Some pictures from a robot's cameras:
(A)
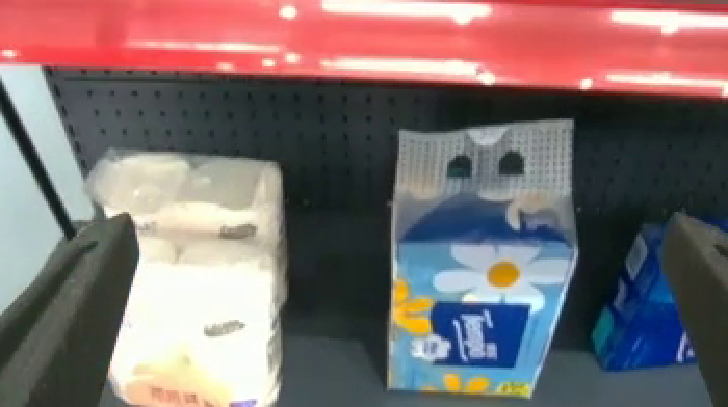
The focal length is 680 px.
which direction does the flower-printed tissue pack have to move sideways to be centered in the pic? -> left
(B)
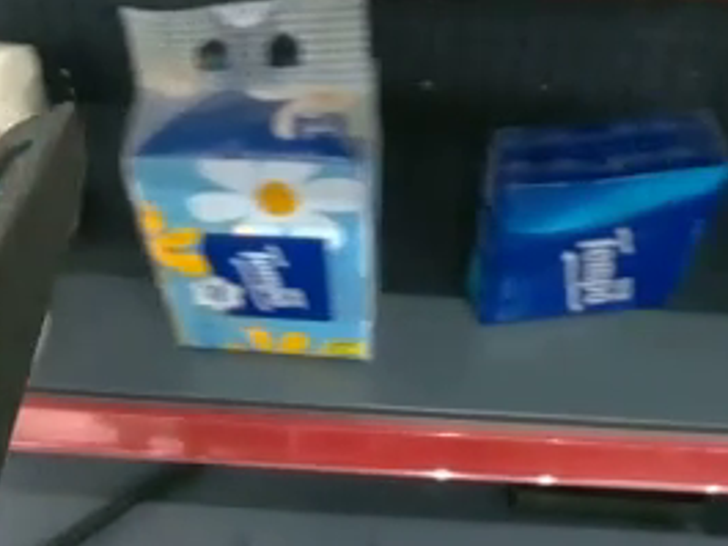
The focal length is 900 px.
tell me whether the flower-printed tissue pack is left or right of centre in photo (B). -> left
